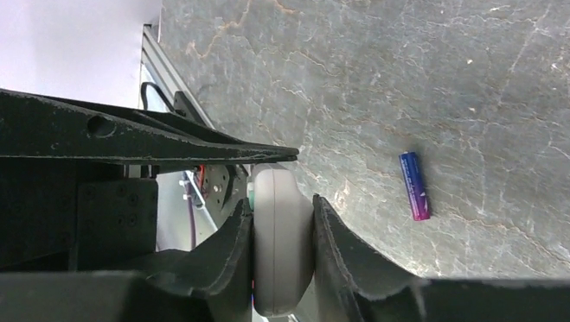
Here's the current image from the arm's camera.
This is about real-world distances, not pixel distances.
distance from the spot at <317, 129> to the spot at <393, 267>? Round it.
about 9in
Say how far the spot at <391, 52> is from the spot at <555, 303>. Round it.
about 9in
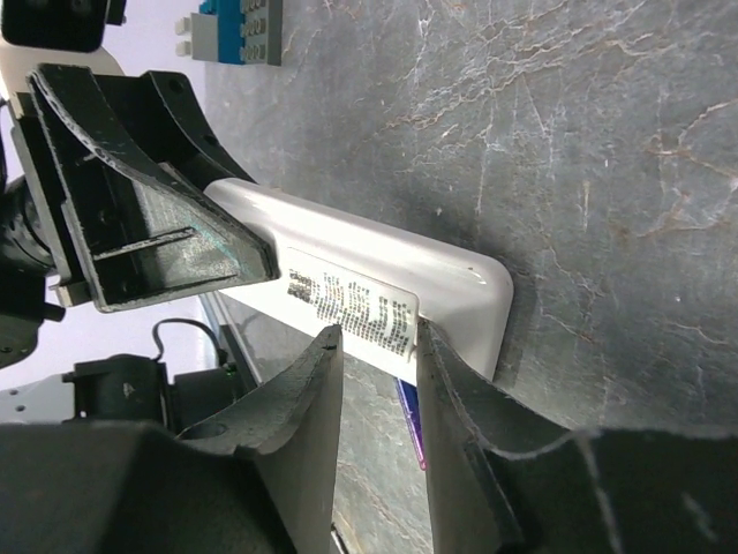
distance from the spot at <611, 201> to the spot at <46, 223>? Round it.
about 8in
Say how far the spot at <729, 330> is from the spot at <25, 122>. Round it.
about 10in
